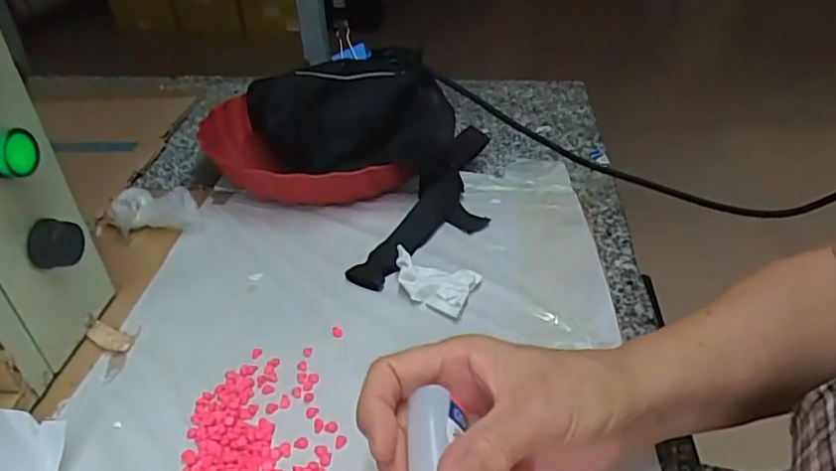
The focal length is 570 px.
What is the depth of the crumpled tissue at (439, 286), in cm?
42.8
